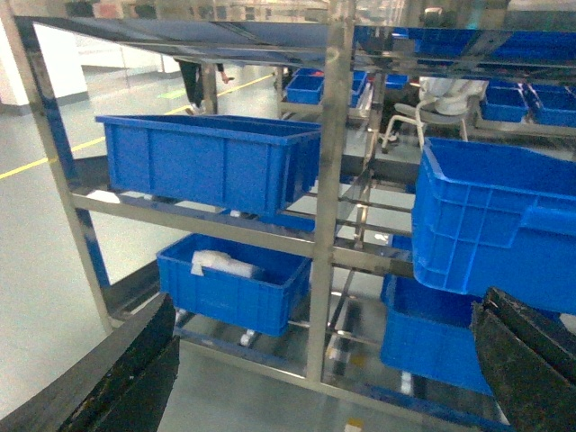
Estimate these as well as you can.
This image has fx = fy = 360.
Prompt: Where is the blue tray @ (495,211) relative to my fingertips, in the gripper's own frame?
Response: right by 25.5cm, down by 15.4cm, forward by 33.6cm

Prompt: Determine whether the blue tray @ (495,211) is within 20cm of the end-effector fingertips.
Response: no

